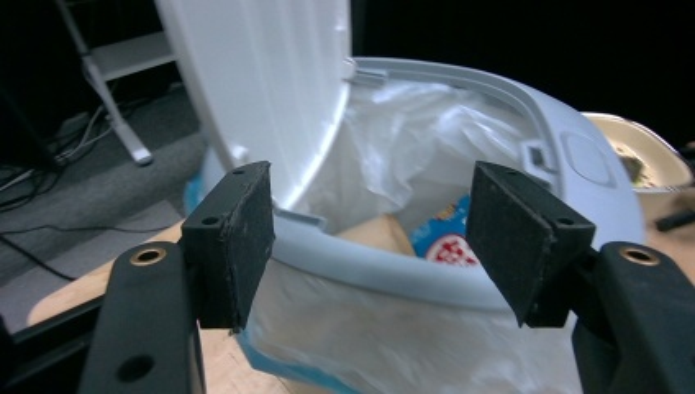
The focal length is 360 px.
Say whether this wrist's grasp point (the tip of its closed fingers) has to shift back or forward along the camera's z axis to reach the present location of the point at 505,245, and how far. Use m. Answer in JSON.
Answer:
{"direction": "back", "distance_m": 0.021}

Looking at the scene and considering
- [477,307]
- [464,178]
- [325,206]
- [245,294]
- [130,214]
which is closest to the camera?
[245,294]

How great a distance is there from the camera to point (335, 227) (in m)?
0.314

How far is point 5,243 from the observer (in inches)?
49.86

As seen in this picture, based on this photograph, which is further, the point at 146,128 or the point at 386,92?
the point at 146,128

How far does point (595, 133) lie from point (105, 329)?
23.3cm

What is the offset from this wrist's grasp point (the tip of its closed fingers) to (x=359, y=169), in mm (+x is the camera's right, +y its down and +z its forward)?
(0, -24, 178)

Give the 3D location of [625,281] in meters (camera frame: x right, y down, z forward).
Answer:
(0.050, 0.015, 0.063)

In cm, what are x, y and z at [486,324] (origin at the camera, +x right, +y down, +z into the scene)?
(5.1, 4.6, 13.0)

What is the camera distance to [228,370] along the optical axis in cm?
33.9

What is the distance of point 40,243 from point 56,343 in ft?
5.302

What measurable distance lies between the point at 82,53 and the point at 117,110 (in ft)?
0.941

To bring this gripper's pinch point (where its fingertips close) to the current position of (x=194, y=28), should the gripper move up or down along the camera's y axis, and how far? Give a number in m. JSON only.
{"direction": "up", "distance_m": 0.056}

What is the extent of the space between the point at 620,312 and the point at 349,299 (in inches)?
3.56

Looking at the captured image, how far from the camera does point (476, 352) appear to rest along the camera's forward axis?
0.456ft

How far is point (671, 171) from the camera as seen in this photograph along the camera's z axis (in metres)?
0.376

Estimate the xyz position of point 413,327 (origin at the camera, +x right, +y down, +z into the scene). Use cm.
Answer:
(2.6, 5.0, 13.7)

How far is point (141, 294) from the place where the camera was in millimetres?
62

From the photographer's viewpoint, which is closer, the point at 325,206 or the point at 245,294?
the point at 245,294

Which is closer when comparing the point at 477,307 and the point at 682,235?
the point at 477,307

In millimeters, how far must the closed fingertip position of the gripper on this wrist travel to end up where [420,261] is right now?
33

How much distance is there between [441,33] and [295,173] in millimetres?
1312

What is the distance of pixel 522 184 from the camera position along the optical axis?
93mm

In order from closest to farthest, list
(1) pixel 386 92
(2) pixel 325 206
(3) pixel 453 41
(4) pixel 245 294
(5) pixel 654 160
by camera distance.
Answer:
(4) pixel 245 294 < (1) pixel 386 92 < (2) pixel 325 206 < (5) pixel 654 160 < (3) pixel 453 41

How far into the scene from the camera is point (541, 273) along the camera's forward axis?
0.253 ft

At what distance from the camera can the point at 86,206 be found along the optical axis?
1415 mm

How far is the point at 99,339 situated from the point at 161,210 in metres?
1.529
